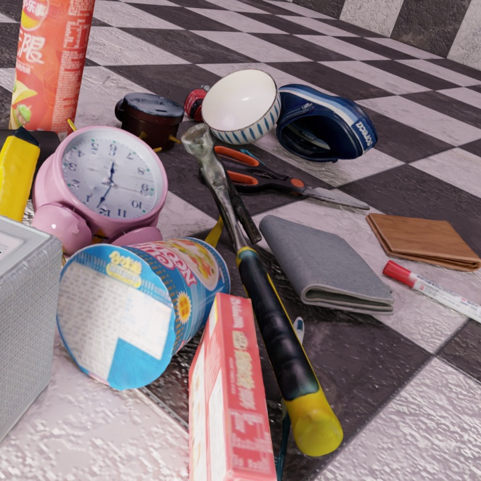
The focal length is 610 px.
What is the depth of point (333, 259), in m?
0.578
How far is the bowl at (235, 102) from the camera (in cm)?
90.0
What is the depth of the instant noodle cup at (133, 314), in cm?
44.4
